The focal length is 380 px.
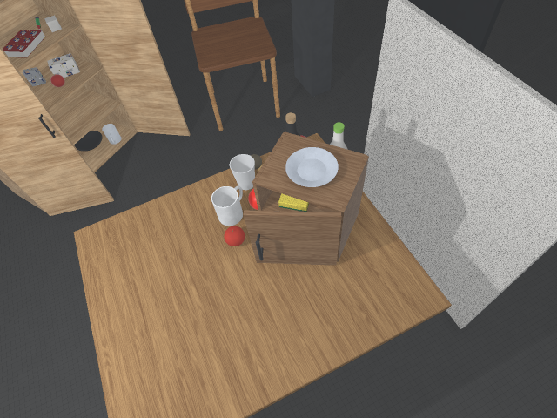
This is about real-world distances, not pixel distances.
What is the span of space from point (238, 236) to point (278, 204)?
0.590 feet

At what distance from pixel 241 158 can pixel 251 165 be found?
0.139ft

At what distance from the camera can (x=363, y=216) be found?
1281mm

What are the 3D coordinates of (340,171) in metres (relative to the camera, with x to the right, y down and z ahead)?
(0.170, -0.103, 1.036)

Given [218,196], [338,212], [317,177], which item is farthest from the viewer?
[218,196]

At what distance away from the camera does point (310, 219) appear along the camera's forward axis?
3.207 feet

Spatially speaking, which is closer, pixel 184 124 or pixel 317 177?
pixel 317 177

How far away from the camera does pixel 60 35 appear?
1836 mm

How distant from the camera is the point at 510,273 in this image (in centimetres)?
120.0

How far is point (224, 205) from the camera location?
1336 mm

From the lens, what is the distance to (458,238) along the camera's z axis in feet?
4.529

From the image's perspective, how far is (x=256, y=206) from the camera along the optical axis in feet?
4.208

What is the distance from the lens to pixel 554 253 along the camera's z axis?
179.1cm

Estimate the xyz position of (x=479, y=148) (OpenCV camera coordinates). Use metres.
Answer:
(0.588, -0.176, 1.105)

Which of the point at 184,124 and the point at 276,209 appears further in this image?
the point at 184,124

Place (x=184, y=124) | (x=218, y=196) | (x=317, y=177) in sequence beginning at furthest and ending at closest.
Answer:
1. (x=184, y=124)
2. (x=218, y=196)
3. (x=317, y=177)

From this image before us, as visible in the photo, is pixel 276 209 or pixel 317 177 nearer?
pixel 317 177

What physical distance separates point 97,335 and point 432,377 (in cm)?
126.5

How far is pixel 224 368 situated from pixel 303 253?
15.28 inches

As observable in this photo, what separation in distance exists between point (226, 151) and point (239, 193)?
41.70 inches

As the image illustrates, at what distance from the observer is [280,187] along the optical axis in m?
1.020

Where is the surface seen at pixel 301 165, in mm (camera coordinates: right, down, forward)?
(64, -120, 1052)

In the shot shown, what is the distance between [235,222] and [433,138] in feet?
2.391
